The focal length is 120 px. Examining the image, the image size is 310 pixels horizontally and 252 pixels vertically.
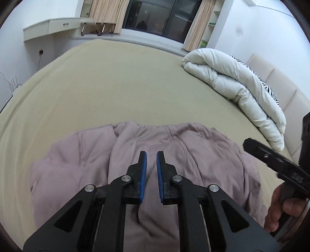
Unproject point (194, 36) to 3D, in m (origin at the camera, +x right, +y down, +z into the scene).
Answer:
(0.930, -1.962, 1.957)

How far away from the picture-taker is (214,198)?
0.055 meters

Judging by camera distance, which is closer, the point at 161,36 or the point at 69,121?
the point at 69,121

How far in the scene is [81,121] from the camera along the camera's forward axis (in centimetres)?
27.5

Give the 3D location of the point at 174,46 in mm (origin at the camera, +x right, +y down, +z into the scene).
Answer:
(509, -1770, 2199)

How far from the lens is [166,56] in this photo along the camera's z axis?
1010 millimetres

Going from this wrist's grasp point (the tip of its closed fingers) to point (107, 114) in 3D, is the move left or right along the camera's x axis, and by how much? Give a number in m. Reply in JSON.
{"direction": "left", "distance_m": 0.124}

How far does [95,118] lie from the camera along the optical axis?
297mm

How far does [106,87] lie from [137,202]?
42.6 centimetres

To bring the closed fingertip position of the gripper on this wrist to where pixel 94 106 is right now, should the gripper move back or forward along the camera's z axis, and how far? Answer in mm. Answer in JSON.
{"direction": "forward", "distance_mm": 194}

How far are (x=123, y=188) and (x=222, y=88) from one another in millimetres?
829

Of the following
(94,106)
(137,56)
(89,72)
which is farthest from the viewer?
(137,56)

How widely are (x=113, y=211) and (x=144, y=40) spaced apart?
2.340 m

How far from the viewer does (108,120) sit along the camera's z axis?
308 millimetres

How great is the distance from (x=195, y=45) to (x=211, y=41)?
37.5cm

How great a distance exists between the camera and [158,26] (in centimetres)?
190.6

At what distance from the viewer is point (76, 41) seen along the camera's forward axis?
125.4cm

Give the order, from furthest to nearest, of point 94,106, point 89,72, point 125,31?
1. point 125,31
2. point 89,72
3. point 94,106

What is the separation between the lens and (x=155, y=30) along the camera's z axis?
6.504 ft

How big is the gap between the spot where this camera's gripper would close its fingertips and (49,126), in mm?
284

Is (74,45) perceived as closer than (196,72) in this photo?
No

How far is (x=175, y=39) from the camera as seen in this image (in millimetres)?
2141

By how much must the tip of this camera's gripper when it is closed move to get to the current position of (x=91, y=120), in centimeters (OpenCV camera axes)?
(-15.8, -5.1, 15.9)

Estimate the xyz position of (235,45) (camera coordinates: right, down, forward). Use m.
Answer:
(1.530, -1.482, 1.403)

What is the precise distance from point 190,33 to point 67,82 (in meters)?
2.728

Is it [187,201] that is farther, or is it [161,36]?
[161,36]

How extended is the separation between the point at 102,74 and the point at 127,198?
1.749ft
